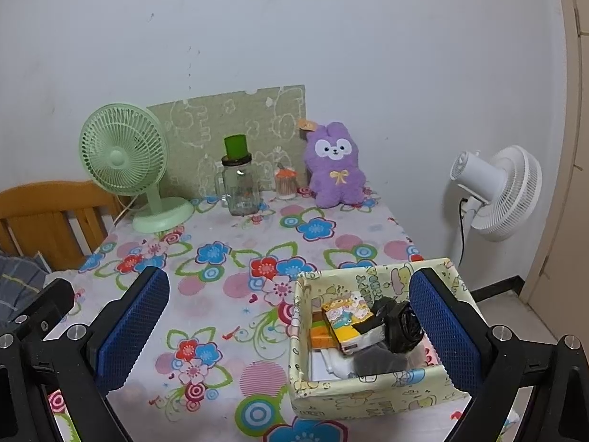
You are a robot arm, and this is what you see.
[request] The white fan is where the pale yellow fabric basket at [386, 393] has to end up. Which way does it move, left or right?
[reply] Right.
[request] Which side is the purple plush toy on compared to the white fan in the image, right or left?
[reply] Left.
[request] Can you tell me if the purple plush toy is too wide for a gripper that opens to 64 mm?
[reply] Yes.
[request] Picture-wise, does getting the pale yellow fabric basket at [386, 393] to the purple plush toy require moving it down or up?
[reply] Up.
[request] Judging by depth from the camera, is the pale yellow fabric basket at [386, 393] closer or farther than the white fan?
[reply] Closer.
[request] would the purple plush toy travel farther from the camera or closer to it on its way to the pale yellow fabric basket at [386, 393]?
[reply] Closer.
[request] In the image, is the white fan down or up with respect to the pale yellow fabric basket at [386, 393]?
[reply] Up.
